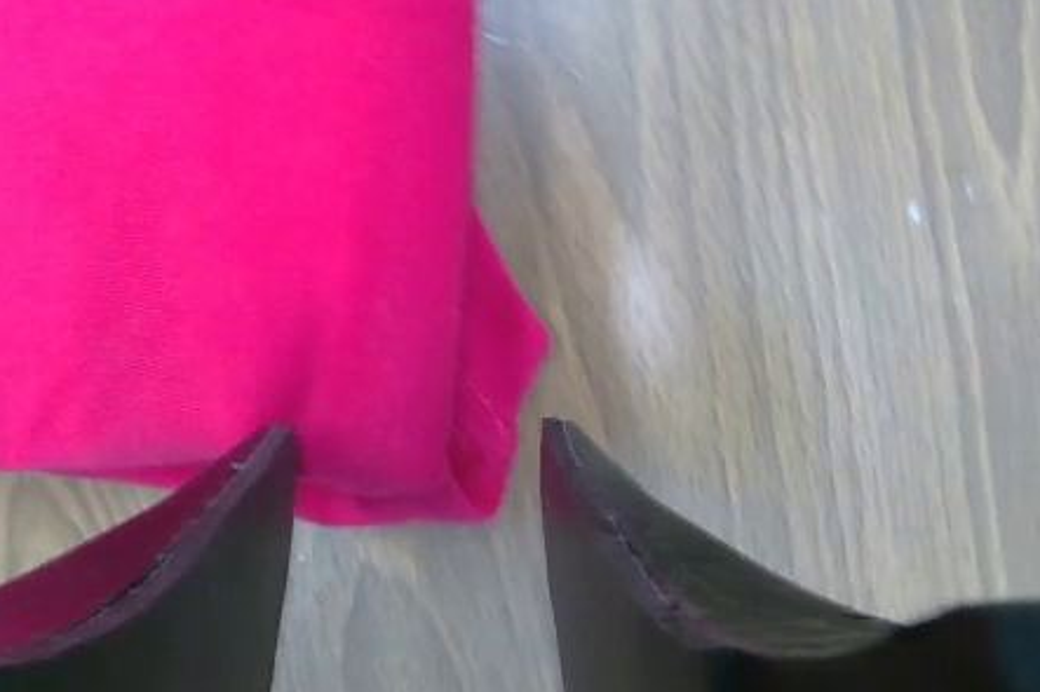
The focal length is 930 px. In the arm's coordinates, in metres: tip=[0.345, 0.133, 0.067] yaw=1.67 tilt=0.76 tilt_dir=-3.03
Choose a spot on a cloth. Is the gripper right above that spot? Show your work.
Cloth: at (85, 48)
Where the gripper would land: (421, 423)
Gap right in the image ≈ -0.056 m
Gap up in the image ≈ 0.067 m
Image right, in the arm's axes = (cos(yaw), sin(yaw)) = (cos(1.67), sin(1.67)) = (-0.099, 0.995)
Image up, in the arm's axes = (-sin(yaw), cos(yaw)) = (-0.995, -0.099)
Move = gap right × image right + gap up × image up = -0.056 × (-0.099, 0.995) + 0.067 × (-0.995, -0.099) = (-0.061, -0.062) m
New position = tip + move = (0.345, 0.133) + (-0.061, -0.062) = (0.284, 0.071) m
Distance to move = √((-0.061)² + (-0.062)²) = 0.087 m
Lined up (within 0.02 m)? 0.087 ≥ 0.02, so no
